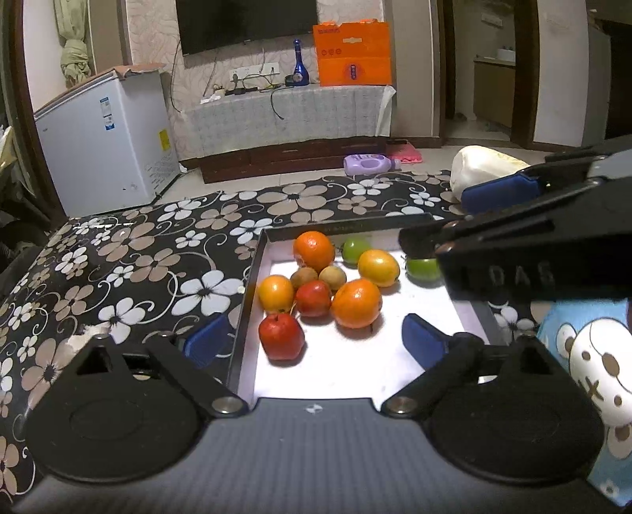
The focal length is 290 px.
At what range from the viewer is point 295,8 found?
1.472m

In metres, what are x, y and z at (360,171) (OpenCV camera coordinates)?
(0.255, -0.431, 1.603)

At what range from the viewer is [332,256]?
27.7cm

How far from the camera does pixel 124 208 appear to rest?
161.3 centimetres

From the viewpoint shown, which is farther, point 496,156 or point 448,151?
point 448,151

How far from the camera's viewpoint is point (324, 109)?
1.550m

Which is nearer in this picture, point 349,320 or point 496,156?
point 349,320

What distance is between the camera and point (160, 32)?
1.477 meters

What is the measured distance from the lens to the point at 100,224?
0.457 meters

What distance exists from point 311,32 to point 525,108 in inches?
77.70

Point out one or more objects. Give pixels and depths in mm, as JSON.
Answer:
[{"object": "tray", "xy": [245, 316], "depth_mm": 211}, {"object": "red fruit", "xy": [281, 336], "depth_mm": 200}]

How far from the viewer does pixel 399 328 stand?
229 millimetres

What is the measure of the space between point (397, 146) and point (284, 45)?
1066 millimetres

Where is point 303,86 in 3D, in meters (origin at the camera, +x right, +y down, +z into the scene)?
(-0.075, -0.993, 1.623)

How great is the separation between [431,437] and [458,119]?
3611 mm

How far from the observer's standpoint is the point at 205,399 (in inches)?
2.36

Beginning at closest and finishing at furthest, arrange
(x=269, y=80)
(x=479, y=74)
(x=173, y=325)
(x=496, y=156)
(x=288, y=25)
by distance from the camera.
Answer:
(x=173, y=325)
(x=496, y=156)
(x=288, y=25)
(x=269, y=80)
(x=479, y=74)

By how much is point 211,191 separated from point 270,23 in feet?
3.964
